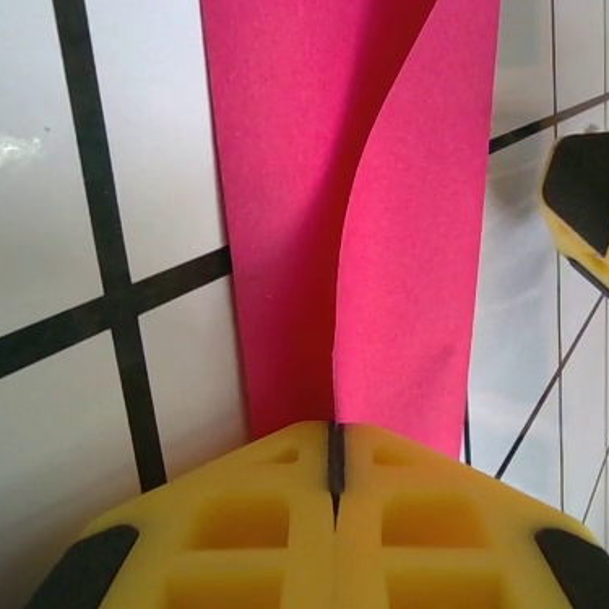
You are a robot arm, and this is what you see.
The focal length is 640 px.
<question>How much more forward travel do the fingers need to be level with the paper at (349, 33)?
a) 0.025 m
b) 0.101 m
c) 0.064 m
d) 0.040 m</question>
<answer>d) 0.040 m</answer>
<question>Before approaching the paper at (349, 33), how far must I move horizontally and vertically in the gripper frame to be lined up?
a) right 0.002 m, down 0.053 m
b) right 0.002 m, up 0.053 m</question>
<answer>b) right 0.002 m, up 0.053 m</answer>
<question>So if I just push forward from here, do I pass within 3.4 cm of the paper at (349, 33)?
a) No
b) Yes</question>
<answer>a) No</answer>
